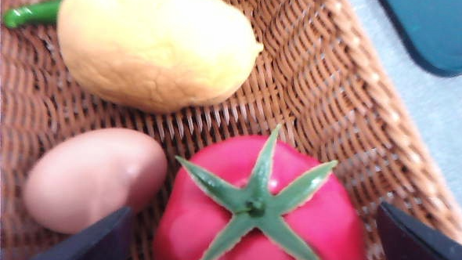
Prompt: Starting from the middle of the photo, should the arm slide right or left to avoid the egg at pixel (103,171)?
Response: Right.

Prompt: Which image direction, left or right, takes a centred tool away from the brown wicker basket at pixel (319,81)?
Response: Left.

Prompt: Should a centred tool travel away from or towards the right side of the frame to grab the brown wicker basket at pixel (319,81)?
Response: Towards.

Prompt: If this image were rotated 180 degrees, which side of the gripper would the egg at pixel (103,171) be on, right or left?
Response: Right.

